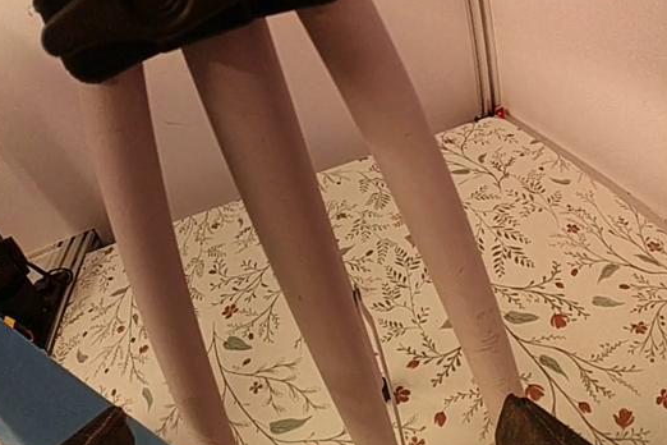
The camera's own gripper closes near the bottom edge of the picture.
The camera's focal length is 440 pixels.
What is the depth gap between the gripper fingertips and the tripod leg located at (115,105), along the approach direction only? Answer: 11 millimetres
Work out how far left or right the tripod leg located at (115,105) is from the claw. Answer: Left 37 millimetres
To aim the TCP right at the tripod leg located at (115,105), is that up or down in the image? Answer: Up
